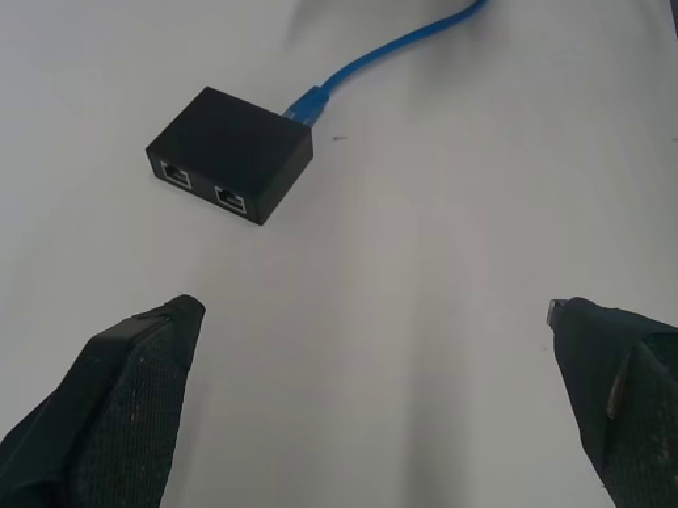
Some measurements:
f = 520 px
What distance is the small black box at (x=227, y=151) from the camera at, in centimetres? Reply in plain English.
Seen from the camera, the small black box at (x=227, y=151) lies at a depth of 21.0 cm.

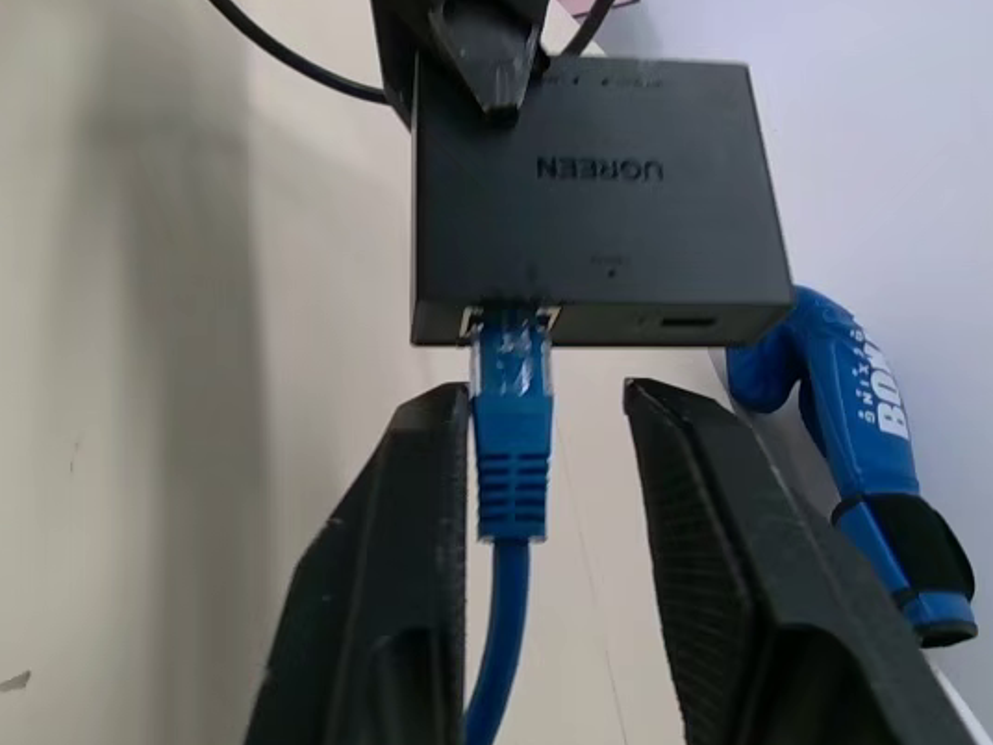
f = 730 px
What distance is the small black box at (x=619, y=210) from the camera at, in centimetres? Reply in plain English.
Seen from the camera, the small black box at (x=619, y=210) lies at a depth of 11.4 cm.

